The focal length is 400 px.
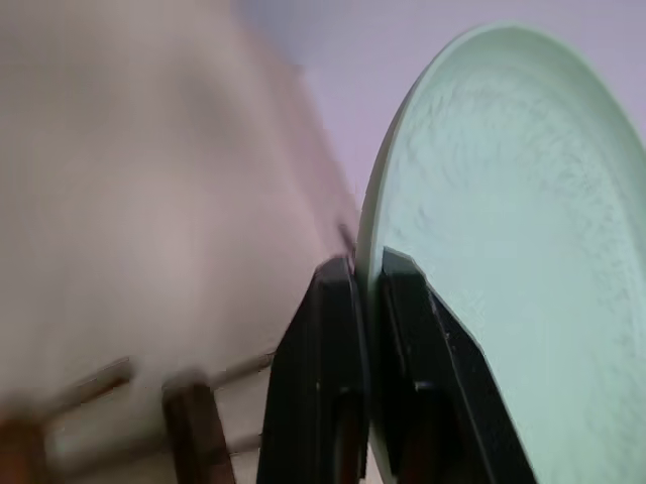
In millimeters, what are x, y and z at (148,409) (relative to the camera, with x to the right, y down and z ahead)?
(-97, 97, 228)

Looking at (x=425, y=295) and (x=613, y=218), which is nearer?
(x=425, y=295)

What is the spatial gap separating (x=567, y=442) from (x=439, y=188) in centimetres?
10.3

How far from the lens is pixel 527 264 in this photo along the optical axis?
0.153 meters

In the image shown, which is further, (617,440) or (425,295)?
(617,440)

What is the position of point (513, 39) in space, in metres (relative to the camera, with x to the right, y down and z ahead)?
(0.069, -0.071, 0.139)

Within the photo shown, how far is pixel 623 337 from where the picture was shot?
17.7 centimetres

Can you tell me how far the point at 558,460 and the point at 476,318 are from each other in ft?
0.195

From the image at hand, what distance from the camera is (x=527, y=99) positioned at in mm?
159

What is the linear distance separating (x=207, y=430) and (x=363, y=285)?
0.647ft

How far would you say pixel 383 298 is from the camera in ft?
0.243

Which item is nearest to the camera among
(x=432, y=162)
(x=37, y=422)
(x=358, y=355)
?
(x=358, y=355)

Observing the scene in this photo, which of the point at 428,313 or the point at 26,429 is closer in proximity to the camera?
the point at 428,313

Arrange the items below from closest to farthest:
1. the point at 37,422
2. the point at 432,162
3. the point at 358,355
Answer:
1. the point at 358,355
2. the point at 432,162
3. the point at 37,422

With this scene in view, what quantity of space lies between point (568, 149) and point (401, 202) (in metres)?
0.105

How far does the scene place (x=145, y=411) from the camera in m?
0.225

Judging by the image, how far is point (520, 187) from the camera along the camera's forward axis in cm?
15.6

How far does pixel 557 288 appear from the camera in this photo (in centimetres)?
16.1

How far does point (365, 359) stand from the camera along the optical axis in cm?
6.5

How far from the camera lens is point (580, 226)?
0.176m

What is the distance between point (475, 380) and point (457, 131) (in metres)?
0.098

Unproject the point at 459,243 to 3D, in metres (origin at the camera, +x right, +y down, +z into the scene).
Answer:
(0.047, 0.001, 0.133)
